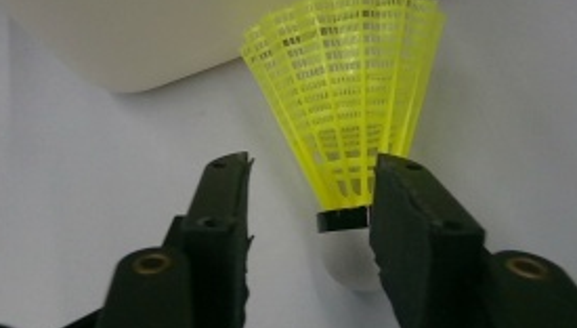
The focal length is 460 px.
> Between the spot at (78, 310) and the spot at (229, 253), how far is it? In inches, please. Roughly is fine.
5in
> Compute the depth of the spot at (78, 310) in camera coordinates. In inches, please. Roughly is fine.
6in
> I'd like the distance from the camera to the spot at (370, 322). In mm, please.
144mm
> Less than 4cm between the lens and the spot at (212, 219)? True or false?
False
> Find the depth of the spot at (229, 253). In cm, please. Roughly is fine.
7cm
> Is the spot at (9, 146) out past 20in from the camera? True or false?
False
